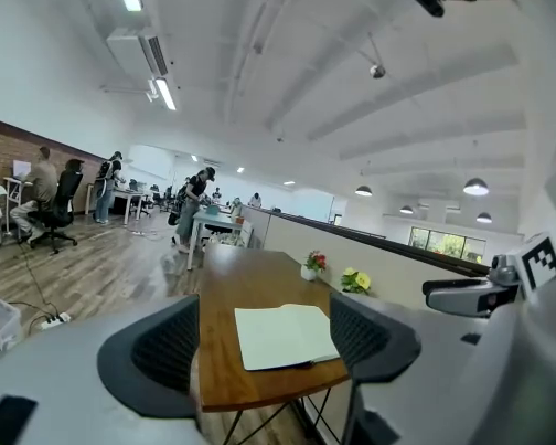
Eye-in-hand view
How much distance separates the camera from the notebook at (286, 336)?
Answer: Approximately 37 centimetres
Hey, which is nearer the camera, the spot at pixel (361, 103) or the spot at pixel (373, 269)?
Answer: The spot at pixel (373, 269)
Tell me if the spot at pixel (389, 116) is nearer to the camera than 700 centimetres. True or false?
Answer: True
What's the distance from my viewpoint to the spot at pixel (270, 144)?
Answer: Approximately 478 centimetres
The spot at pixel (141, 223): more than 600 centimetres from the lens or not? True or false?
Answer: False
